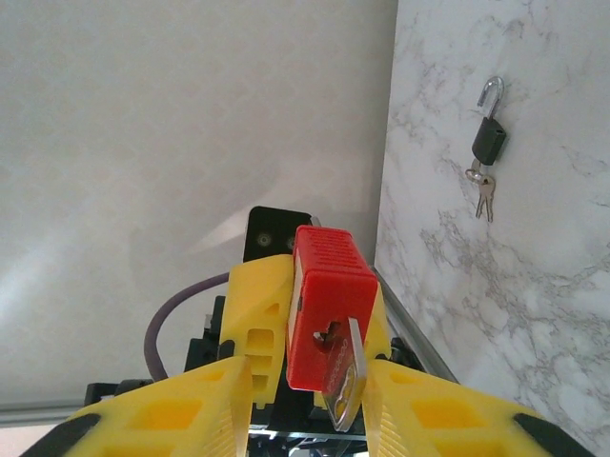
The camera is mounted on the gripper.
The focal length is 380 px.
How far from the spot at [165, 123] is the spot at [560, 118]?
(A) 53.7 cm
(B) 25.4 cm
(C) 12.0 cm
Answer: (A) 53.7 cm
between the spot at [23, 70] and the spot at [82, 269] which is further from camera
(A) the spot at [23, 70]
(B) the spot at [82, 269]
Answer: (B) the spot at [82, 269]
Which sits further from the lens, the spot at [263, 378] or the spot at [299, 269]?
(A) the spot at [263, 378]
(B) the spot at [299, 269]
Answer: (A) the spot at [263, 378]
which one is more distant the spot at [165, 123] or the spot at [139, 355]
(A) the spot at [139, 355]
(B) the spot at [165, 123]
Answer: (A) the spot at [139, 355]
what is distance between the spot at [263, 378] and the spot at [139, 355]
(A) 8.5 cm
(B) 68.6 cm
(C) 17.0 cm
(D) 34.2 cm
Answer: (B) 68.6 cm
